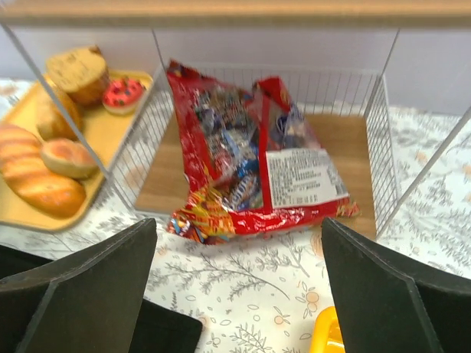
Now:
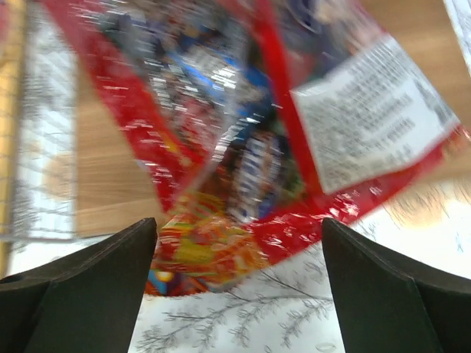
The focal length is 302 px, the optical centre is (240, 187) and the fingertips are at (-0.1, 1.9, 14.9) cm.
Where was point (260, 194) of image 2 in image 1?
[241, 201]
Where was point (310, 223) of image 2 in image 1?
[262, 218]
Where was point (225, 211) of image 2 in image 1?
[222, 203]
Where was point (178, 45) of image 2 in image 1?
[226, 126]
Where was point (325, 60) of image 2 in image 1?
[283, 145]
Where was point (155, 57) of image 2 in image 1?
[214, 128]
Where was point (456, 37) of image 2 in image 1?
[370, 166]
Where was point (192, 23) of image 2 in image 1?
[236, 120]
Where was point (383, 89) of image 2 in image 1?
[307, 165]
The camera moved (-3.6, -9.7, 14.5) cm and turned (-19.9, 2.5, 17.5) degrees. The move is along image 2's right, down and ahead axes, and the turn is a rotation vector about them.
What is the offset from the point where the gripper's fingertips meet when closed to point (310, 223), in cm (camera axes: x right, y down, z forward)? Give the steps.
Match in image 1: (262, 218)
Lens distortion: small
Corrected for the turn = (262, 218) rotated by (19.9, -2.5, -17.5) degrees = (241, 107)
Parallax in y = 107 − 223 = -116 px
Pixels from centre = 107 − 187 = -80 px
Depth = (focal length × move down − pixels from centre × move ahead) / parallax = (302 × (-9.7) − (-80) × 14.5) / (-116) = (-2929.4 − (-1160)) / (-116) = -1769.4 / (-116) = 15.3 cm
Right of the camera = (x − centre x) × depth / focal length = (310 − 240) × 15.3 / 302 = 3.5 cm
Down from the camera = (y − centre y) × depth / focal length = (223 − 187) × 15.3 / 302 = 1.8 cm
Offset = (right, down, depth) − fingertips = (3.5, 1.8, 15.3) − (-0.1, 1.9, 14.9) = (3.6, -0.1, 0.4) cm
Between the fingers? maybe
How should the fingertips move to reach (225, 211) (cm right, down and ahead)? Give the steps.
Match in image 1: (222, 203)
Lens distortion: small
Corrected for the turn = (222, 203) rotated by (19.9, -2.5, -17.5) degrees = (197, 104)
Parallax in y = 104 − 211 = -107 px
Pixels from centre = 104 − 187 = -83 px
Depth = (focal length × move down − pixels from centre × move ahead) / parallax = (302 × (-9.7) − (-83) × 14.5) / (-107) = (-2929.4 − (-1203.5)) / (-107) = -1725.9 / (-107) = 16.1 cm
Right of the camera = (x − centre x) × depth / focal length = (225 − 240) × 16.1 / 302 = -0.8 cm
Down from the camera = (y − centre y) × depth / focal length = (211 − 187) × 16.1 / 302 = 1.3 cm
Offset = (right, down, depth) − fingertips = (-0.8, 1.3, 16.1) − (-0.1, 1.9, 14.9) = (-0.7, -0.6, 1.2) cm
Between the fingers? maybe
